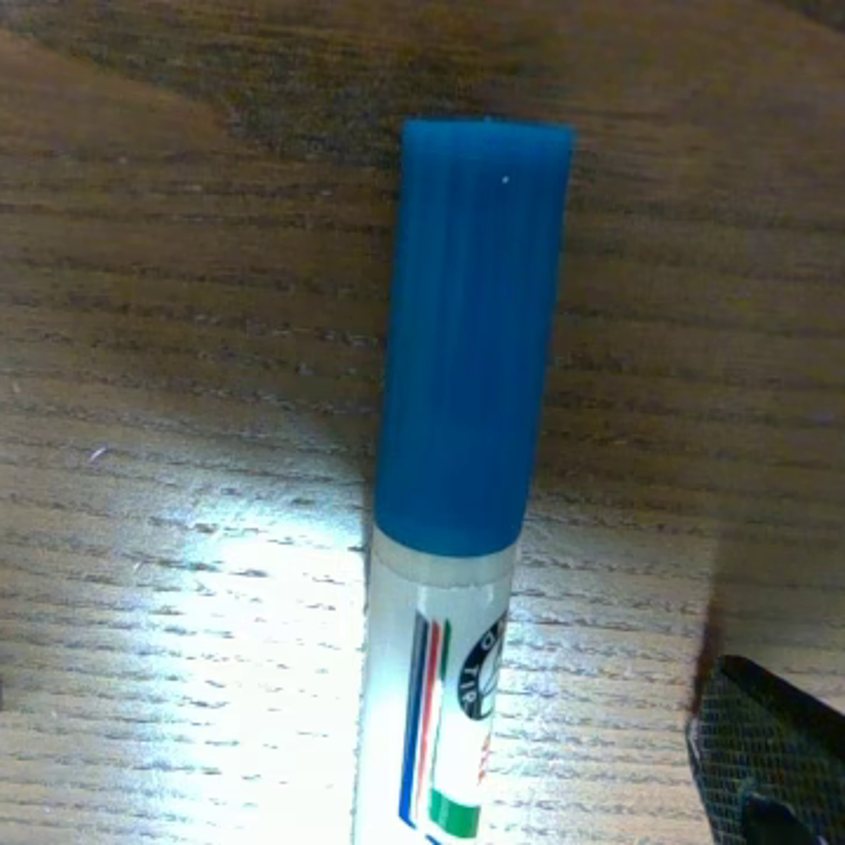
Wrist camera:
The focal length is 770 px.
> Give me the in-plane correction for aiming the gripper at the marker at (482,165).
The move is 1 centimeter right and 6 centimeters up.
